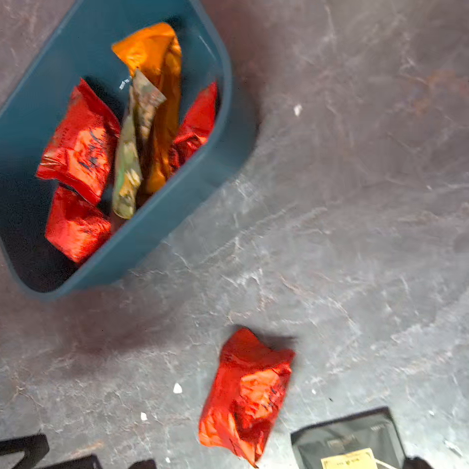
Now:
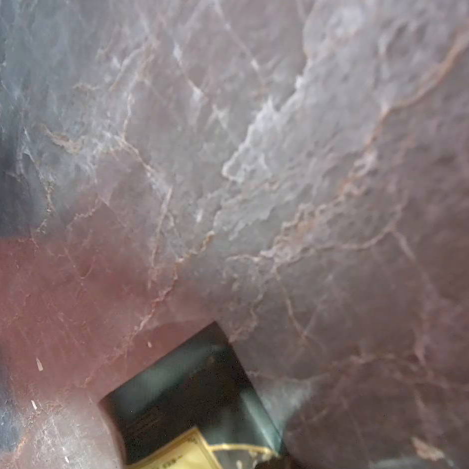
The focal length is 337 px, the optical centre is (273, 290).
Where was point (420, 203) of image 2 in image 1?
[461, 370]
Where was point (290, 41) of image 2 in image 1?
[431, 313]
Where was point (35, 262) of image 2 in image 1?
[222, 329]
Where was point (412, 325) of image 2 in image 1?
[452, 404]
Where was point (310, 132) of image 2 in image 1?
[431, 339]
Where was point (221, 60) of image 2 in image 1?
[403, 305]
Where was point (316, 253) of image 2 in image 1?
[424, 374]
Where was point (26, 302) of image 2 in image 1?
[191, 347]
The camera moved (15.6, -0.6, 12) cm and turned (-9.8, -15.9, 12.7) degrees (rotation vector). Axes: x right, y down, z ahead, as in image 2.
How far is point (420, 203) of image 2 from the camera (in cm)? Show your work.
Match in image 1: (461, 370)
Lens distortion: small, but non-square pixels can throw off triangulation
Estimated depth ≈ 5.9 cm
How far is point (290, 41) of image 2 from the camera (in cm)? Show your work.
Match in image 1: (431, 313)
Lens distortion: small, but non-square pixels can throw off triangulation
Estimated depth ≈ 6.5 cm
